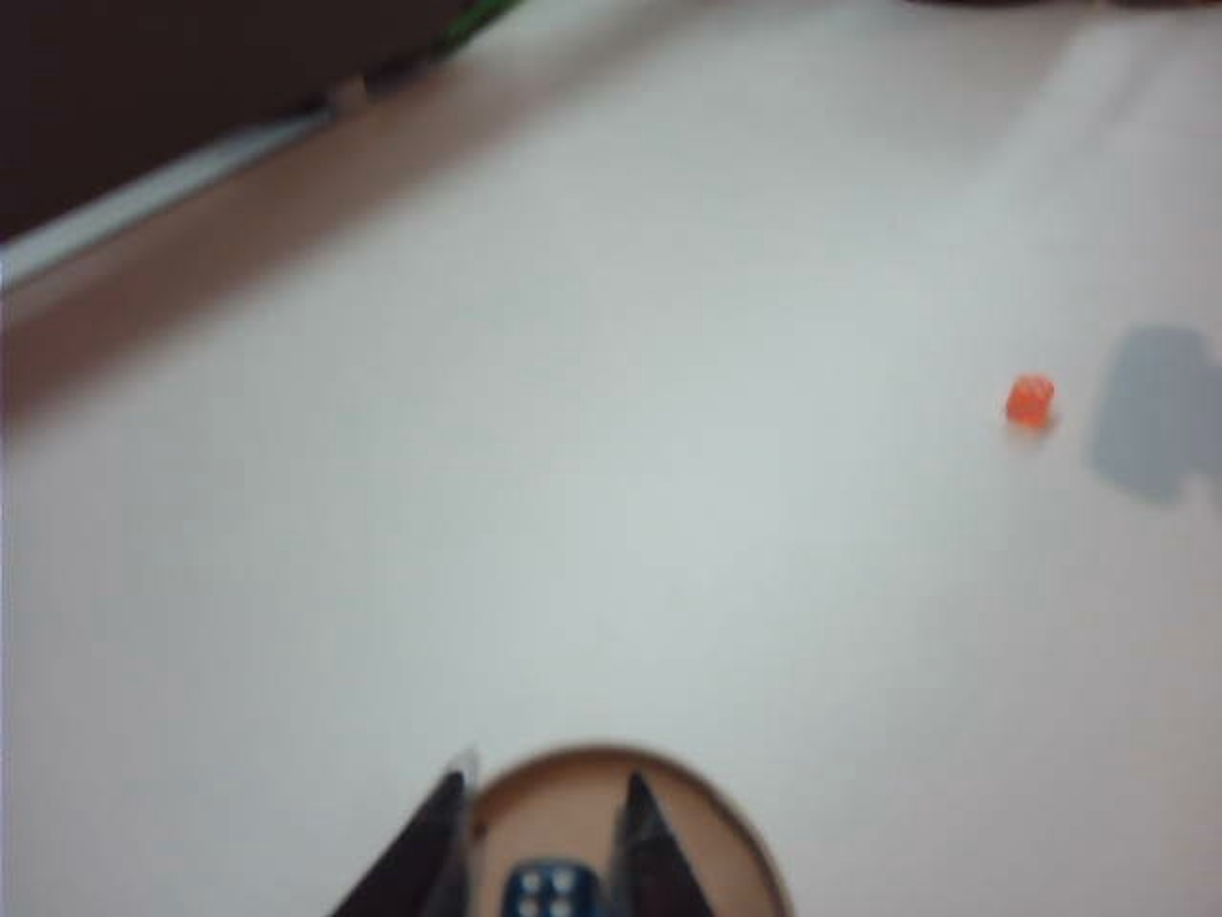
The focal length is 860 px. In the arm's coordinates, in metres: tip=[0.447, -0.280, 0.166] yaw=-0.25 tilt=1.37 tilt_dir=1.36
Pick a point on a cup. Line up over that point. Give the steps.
Cup: pixel (716, 818)
Going straight down, the gripper lands at: (579, 885)
Error right in the image ≈ 0.017 m
Error up in the image ≈ 0.011 m
Image right, in the arm's axes = (cos(yaw), sin(yaw)) = (cos(-0.25), sin(-0.25)) = (0.969, -0.247)
Image up, in the arm's axes = (-sin(yaw), cos(yaw)) = (0.247, 0.969)
Move = error right · image right + error up · image up = 0.017 · (0.969, -0.247) + 0.011 · (0.247, 0.969) = (0.019, 0.006) m
Goal = tip + move = (0.447, -0.280) + (0.019, 0.006) = (0.466, -0.274) m
Distance to move = √(0.019² + 0.006²) = 0.01992 m
Lined up already (within 0.02 m)? 0.01992 < 0.02, so yes
